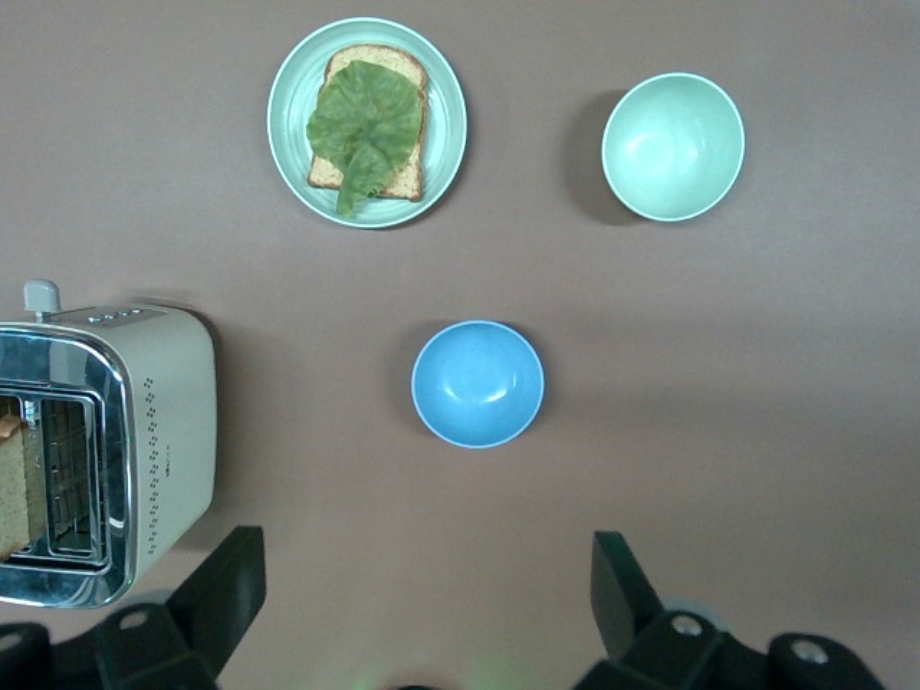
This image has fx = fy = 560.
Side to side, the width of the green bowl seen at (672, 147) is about 5 inches.
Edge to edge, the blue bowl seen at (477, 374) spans 5 inches.
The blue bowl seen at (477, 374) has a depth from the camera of 24 inches.
